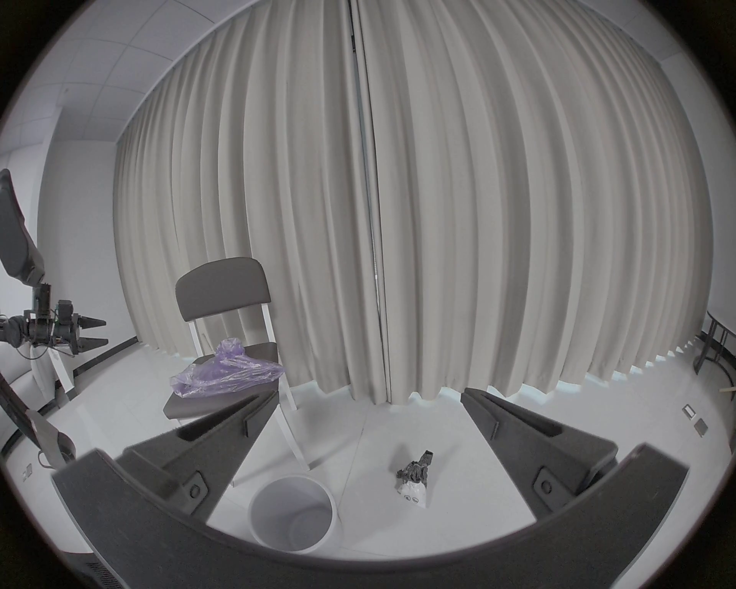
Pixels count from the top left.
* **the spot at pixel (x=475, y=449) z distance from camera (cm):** 60.9
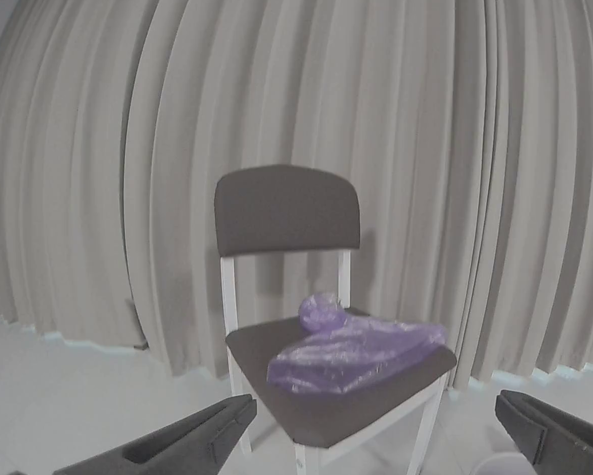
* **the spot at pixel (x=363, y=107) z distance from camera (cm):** 92.3
